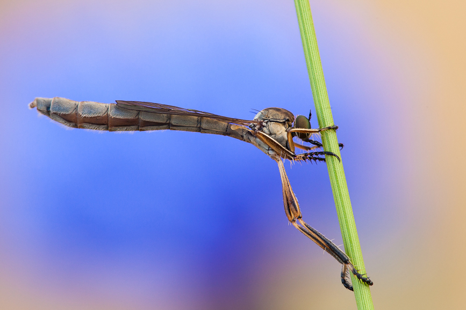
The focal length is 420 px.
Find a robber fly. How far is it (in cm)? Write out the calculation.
Pixel: (250, 132)
Edge pixels: (35, 100), (371, 282)
Span in pixels = √((371 - 35)² + (282 - 100)²) = 382 px
Real span ≈ 1.8 cm
Distance = focal length × real span / span in pixels = 420 × 1.8 / 382 = 2.0 cm
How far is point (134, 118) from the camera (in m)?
0.021
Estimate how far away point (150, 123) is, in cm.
2.1
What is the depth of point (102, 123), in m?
0.021
